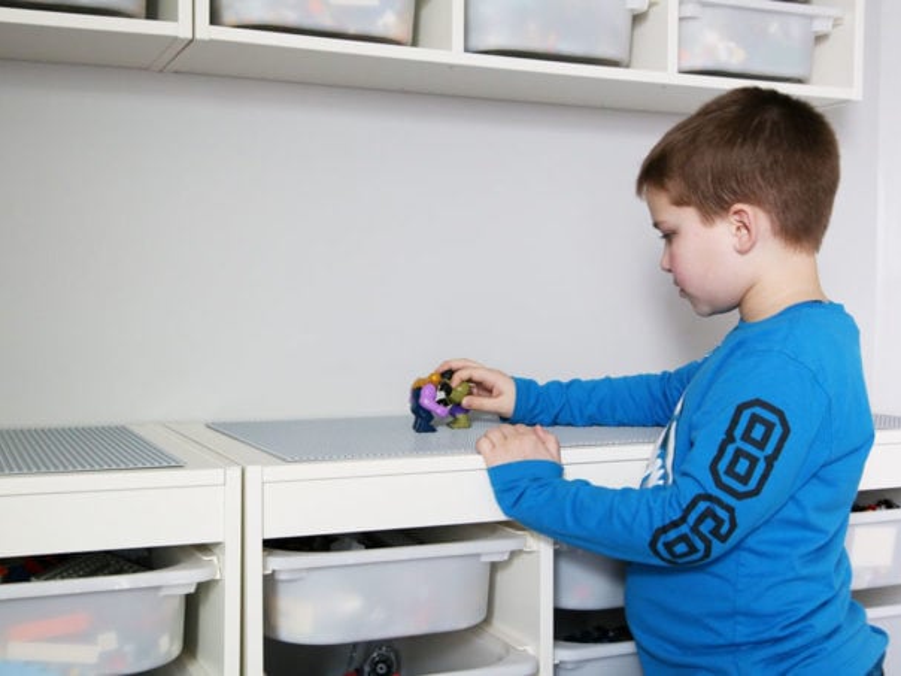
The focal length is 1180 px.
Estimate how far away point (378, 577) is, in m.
1.196
